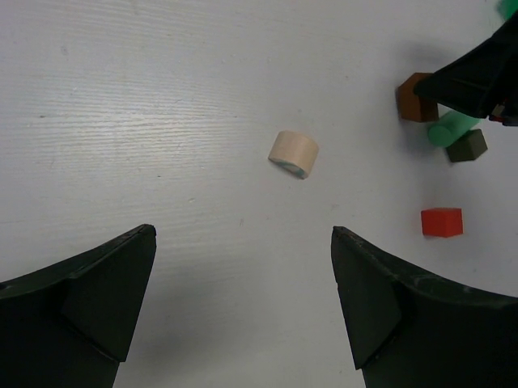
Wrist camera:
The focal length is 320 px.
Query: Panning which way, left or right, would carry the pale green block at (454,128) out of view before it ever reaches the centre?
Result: left
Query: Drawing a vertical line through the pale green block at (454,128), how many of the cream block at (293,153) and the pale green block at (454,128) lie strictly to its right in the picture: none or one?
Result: none
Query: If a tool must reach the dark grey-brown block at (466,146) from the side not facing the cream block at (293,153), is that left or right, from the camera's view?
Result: right
